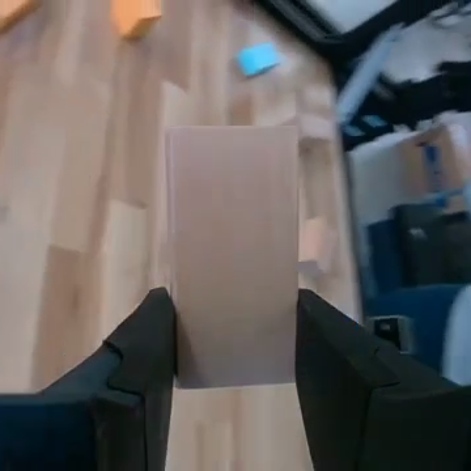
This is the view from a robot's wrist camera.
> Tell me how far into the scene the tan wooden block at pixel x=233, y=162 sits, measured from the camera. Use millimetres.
Approximately 100 mm.
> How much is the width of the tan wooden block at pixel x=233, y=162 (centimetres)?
It measures about 3.0 cm.
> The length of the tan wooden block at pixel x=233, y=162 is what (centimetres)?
About 6.0 cm, I think.
